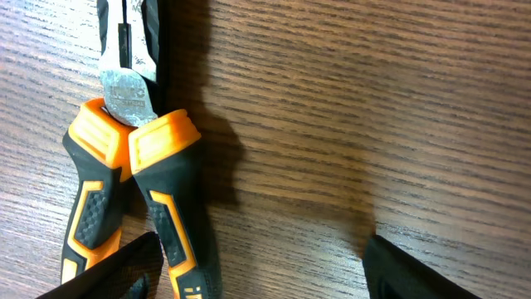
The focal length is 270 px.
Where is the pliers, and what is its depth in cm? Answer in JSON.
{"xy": [128, 145], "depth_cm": 7.9}
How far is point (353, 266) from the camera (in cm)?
10.0
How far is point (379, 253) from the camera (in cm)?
8.2
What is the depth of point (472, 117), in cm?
8.1
